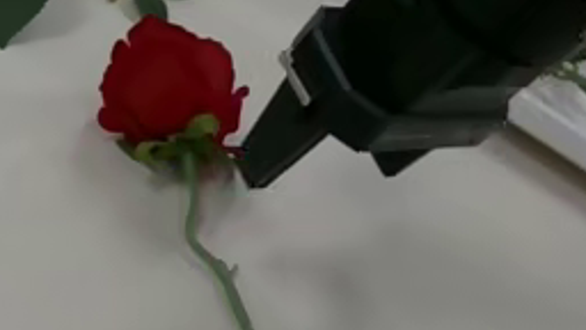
> Ranked by vertical place in the image, with rank 1 nearest the top edge, which of the thin stem seen at (x=220, y=273) or the rose seen at (x=159, y=79) has the lower-numbered rank?
the rose
> If the rose seen at (x=159, y=79) gets towed away from the middle of the image, which side goes last, right or left?
right
> If you were aiming the camera, would you swing it left or right to put the rose seen at (x=159, y=79) dead centre?
left
